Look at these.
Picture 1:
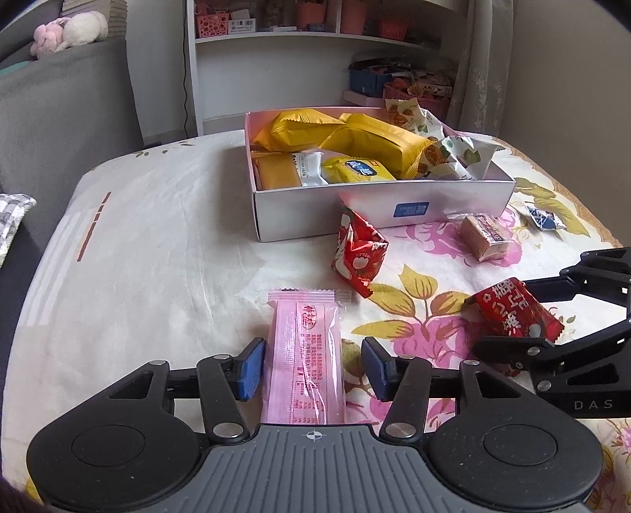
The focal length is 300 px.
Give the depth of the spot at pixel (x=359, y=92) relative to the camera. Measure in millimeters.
About 1092 mm.
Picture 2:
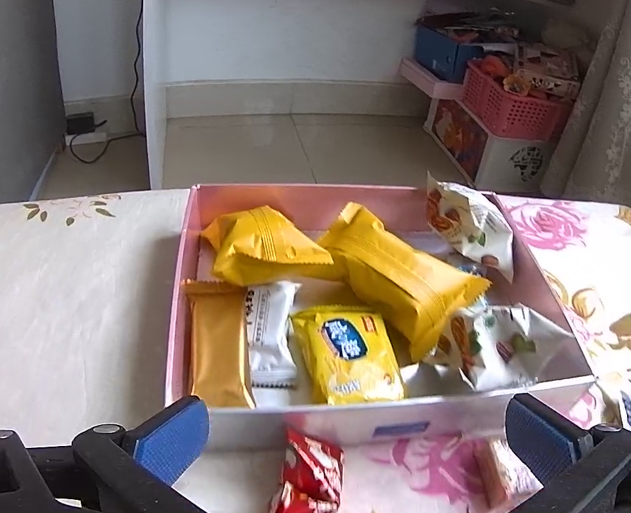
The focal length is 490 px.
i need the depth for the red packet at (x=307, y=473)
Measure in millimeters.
About 225 mm.
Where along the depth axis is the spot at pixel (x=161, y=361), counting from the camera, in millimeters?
About 301 mm.
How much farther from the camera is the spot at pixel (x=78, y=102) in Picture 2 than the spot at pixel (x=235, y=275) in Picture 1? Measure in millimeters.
852 mm.
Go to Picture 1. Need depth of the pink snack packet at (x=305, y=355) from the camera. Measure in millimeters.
About 138 mm.
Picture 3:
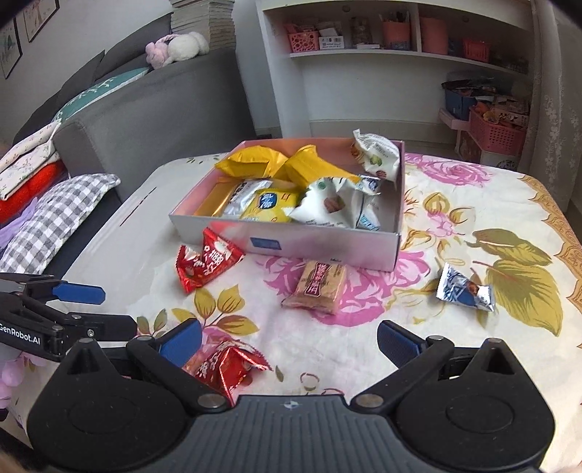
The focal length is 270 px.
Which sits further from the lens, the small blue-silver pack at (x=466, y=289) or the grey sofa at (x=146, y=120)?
The grey sofa.
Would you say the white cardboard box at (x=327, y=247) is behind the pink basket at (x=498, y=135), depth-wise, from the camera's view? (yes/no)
No.
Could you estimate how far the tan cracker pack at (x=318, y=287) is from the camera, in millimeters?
About 217 mm.
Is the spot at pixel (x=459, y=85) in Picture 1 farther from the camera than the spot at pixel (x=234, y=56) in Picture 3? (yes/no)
No.
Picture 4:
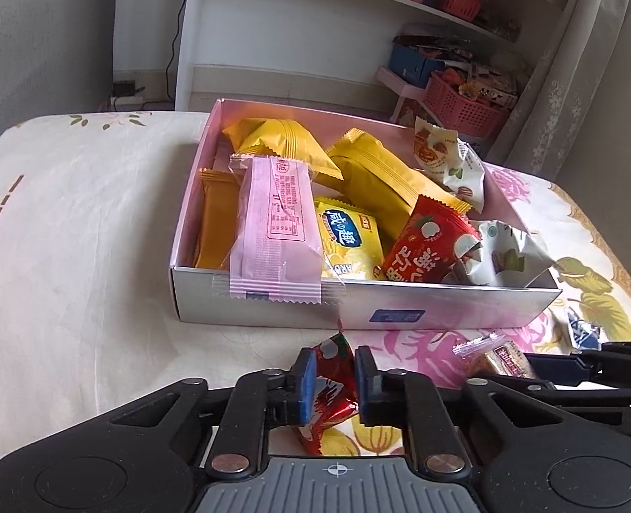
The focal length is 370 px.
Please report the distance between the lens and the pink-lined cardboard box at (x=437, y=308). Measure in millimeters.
About 209 mm.
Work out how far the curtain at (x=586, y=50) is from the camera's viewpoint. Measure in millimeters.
About 615 mm.
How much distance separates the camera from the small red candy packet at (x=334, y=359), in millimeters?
About 138 mm.
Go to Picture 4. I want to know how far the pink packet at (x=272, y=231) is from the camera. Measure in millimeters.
About 163 mm.
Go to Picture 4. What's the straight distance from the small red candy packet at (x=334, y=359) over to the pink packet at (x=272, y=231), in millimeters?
About 62 mm.
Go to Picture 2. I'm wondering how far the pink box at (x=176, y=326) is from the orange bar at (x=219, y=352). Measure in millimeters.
About 31 mm.
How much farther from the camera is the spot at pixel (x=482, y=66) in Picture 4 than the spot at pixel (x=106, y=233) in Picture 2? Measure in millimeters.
506 mm.
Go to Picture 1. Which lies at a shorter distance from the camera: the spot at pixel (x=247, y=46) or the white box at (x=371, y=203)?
The white box at (x=371, y=203).
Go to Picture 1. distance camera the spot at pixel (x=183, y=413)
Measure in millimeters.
About 135 mm.
